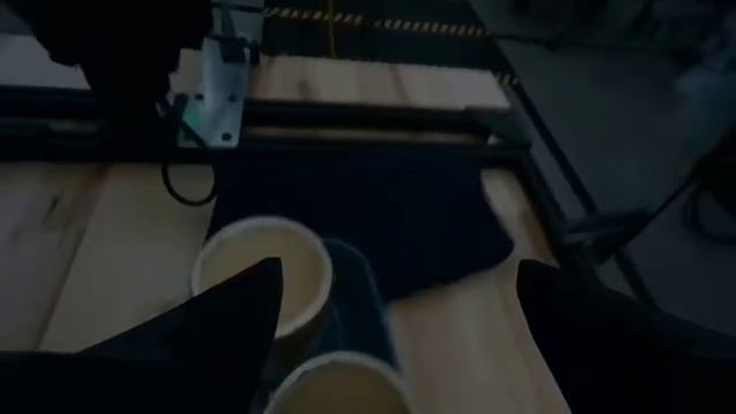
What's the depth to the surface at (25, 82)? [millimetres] Estimated at 363 millimetres.
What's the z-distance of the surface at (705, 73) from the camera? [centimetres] It's about 259.4 centimetres away.
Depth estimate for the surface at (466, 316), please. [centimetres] Roughly 28.9 centimetres from the viewpoint.
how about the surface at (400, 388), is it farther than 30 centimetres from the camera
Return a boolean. False
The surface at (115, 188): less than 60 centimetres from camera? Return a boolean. True
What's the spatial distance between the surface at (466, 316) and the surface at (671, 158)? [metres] They're about 2.207 metres apart.
